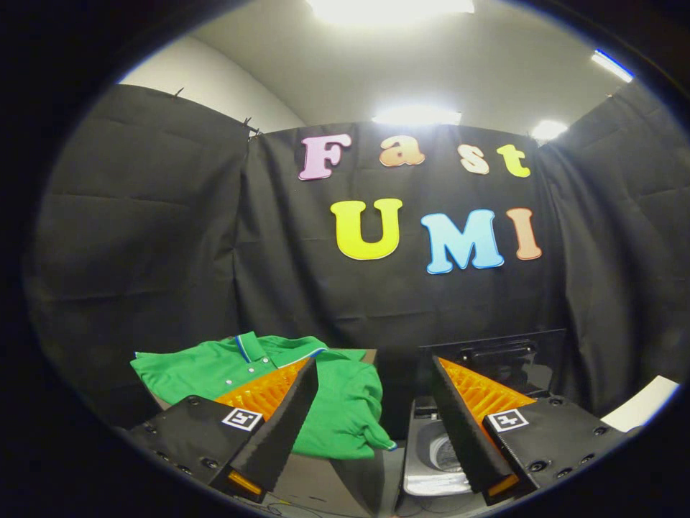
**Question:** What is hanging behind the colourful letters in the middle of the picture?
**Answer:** A black curtain is hanging behind the letters.

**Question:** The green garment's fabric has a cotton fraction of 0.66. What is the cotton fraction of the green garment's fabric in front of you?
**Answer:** 0.66

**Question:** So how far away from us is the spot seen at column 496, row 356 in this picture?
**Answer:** 37.5 cm

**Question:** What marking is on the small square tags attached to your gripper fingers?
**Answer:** The tags carry black-and-white square marker patterns.

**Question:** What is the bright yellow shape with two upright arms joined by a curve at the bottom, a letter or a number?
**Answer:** Letter

